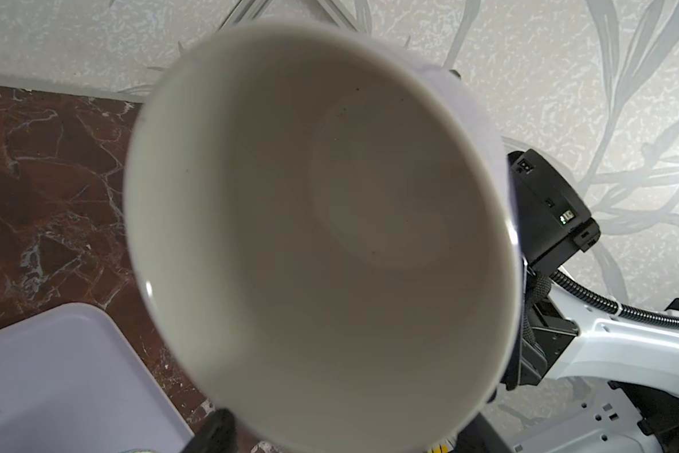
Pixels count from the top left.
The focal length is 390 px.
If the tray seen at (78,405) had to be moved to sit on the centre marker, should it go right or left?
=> right
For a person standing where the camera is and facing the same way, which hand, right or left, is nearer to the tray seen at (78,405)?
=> left
